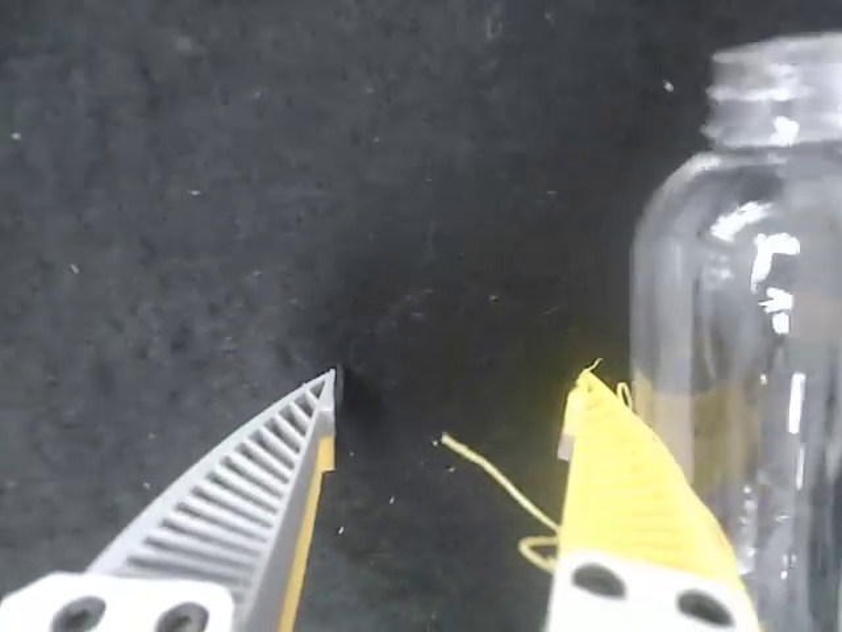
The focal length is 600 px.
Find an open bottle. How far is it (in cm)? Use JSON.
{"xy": [737, 303], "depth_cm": 11.4}
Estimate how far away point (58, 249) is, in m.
0.13
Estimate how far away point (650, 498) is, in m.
0.09
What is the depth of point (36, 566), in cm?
14.5
